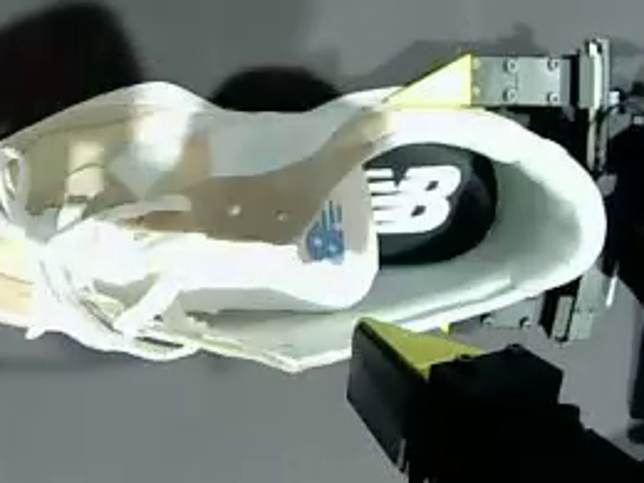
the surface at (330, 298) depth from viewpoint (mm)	176
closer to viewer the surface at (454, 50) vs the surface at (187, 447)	surface at (454, 50)
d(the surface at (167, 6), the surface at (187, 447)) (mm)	255
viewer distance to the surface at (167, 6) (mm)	226
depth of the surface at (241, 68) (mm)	240
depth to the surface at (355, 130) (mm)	181
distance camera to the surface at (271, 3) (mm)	233
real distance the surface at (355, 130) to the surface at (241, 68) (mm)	89
